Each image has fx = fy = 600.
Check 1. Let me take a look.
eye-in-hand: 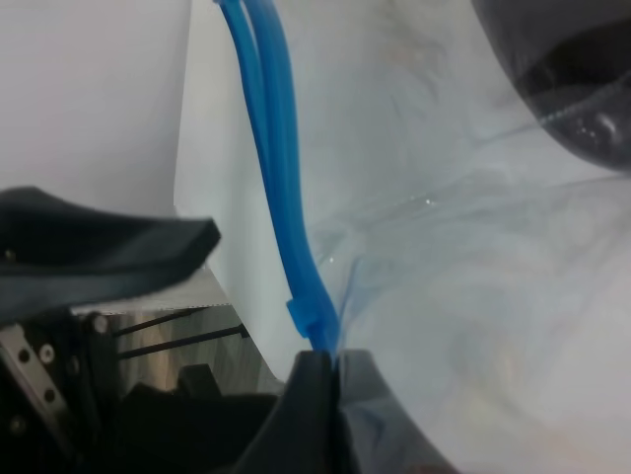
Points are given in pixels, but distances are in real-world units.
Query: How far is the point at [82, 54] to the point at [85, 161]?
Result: Roughly 181 mm in a straight line.
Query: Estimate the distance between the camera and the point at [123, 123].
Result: That's 886 mm.
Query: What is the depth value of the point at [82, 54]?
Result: It's about 794 mm away.
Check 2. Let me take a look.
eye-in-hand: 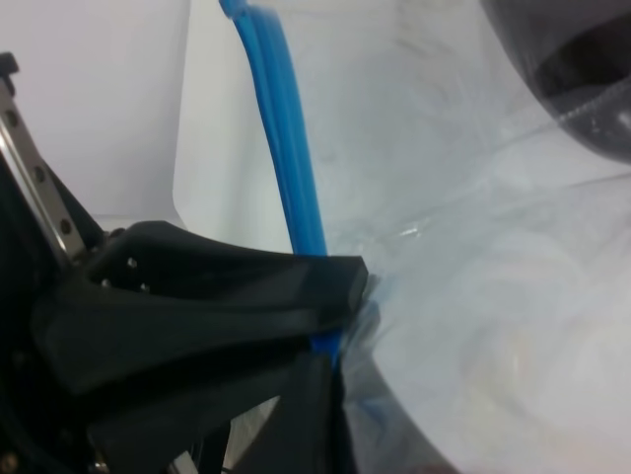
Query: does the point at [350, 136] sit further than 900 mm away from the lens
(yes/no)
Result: no
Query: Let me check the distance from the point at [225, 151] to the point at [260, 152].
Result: Estimated: 97 mm.
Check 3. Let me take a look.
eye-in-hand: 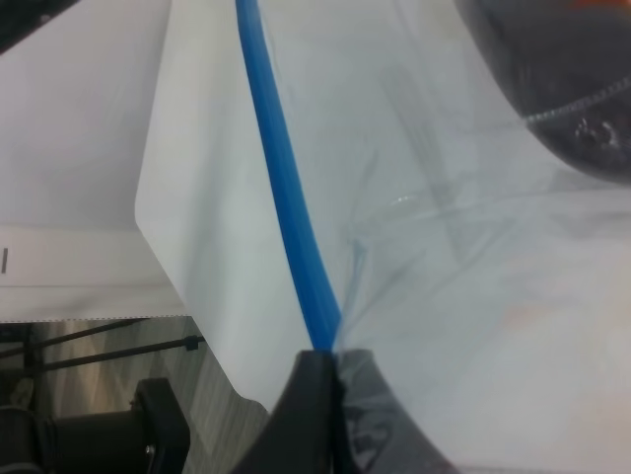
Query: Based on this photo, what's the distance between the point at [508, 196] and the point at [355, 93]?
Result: The distance is about 156 mm.
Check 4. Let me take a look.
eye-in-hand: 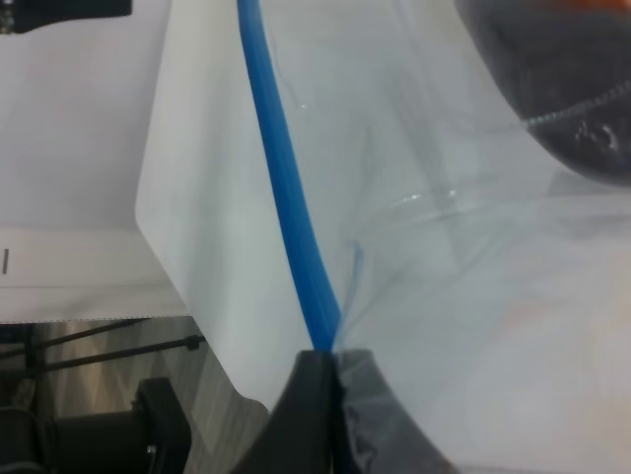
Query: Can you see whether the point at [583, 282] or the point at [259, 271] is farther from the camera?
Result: The point at [259, 271] is the more distant one.
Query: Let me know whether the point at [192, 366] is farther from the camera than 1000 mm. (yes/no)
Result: yes
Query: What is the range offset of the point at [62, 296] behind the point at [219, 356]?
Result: By about 961 mm.
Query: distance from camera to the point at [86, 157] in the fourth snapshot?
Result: About 928 mm from the camera.
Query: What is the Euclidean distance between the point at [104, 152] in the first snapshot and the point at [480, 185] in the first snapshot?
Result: Close to 726 mm.
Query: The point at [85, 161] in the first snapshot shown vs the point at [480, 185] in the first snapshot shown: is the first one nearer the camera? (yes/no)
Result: no
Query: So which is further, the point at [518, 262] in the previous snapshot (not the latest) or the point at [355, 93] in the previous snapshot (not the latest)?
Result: The point at [355, 93] in the previous snapshot (not the latest), it's more distant.
